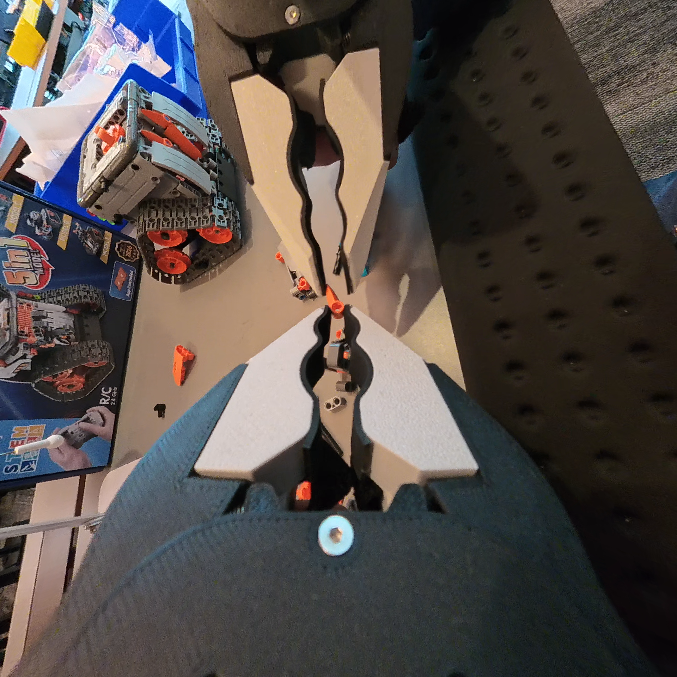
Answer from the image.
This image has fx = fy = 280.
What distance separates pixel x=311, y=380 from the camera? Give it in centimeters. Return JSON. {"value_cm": 10.1}
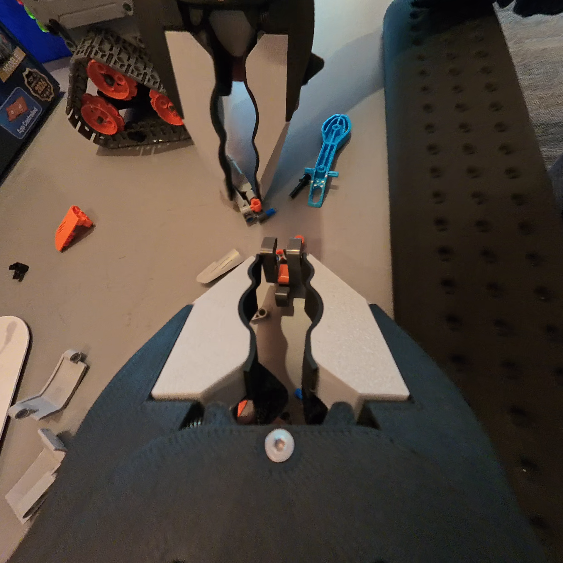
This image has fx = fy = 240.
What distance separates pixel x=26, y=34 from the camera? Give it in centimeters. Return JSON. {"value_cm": 31.8}
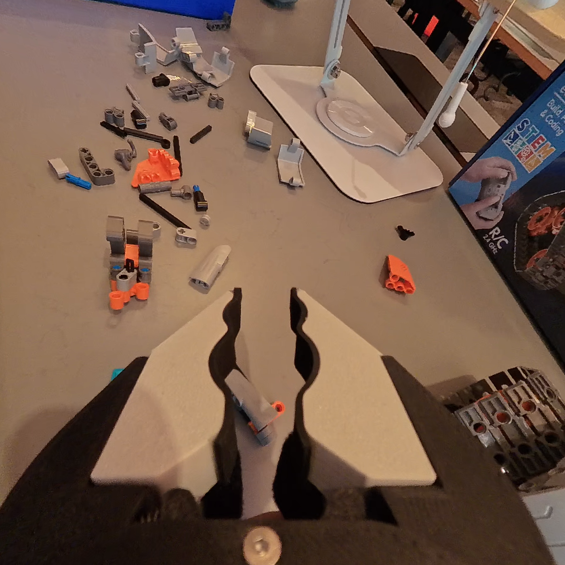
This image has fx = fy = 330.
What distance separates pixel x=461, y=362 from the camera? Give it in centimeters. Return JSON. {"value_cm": 26.4}
